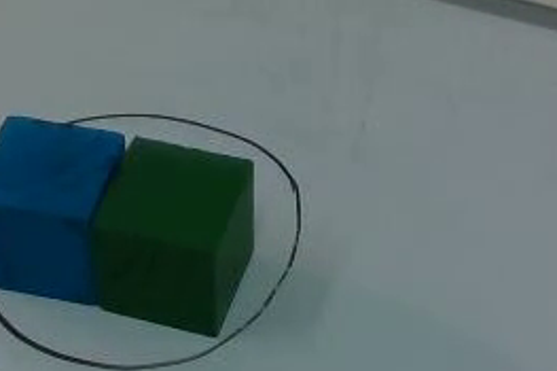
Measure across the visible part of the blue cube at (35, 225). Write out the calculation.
True span ≈ 6.6 cm
Edge pixels: (24, 290), (54, 123)
Span in pixels = √((54 − 24)² + (290 − 123)²) = 170 px
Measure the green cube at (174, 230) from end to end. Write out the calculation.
True span ≈ 6.8 cm
Edge pixels: (152, 322), (194, 148)
Span in pixels = √((194 − 152)² + (322 − 148)²) = 179 px
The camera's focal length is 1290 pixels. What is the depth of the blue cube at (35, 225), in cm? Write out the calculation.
Distance = focal length × true span / span in pixels = 1290 × 6.6 / 170 = 50.1 cm
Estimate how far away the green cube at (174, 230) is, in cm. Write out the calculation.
Distance = focal length × true span / span in pixels = 1290 × 6.8 / 179 = 49.0 cm
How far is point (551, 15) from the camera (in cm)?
62.3
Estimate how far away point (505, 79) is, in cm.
59.4
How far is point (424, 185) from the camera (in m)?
0.550
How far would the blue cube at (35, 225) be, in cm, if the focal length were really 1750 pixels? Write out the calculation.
Distance = focal length × true span / span in pixels = 1750 × 6.6 / 170 = 67.9 cm
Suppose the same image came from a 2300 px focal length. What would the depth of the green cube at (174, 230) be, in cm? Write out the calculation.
Distance = focal length × true span / span in pixels = 2300 × 6.8 / 179 = 87.4 cm
